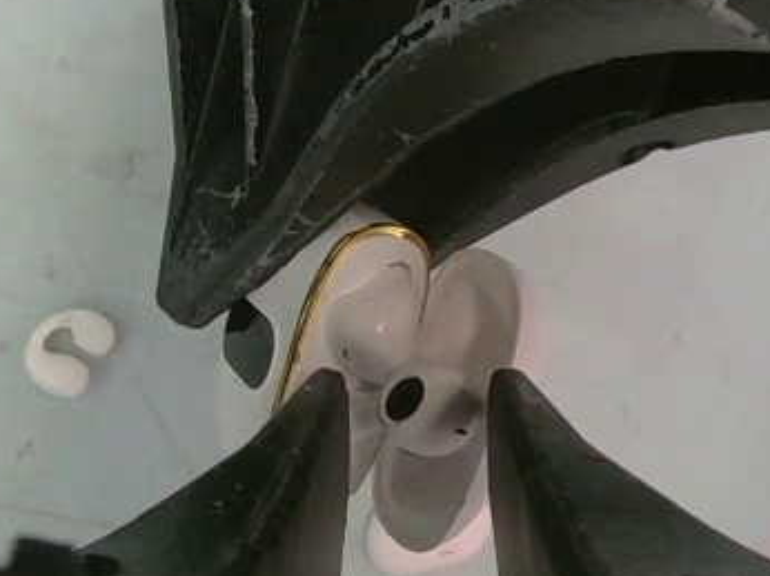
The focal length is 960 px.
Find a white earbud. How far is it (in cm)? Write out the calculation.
Position in the image: (58, 370)
Edge pixels: (42, 387), (90, 312)
Apparent span = √((90 − 42)² + (387 − 312)²) = 89 px
Actual span ≈ 2.6 cm
Depth = focal length × actual span / apparent span = 960 × 2.6 / 89 = 28.0 cm
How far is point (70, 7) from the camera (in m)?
0.27
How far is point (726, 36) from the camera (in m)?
0.09
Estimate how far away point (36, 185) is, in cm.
28.0
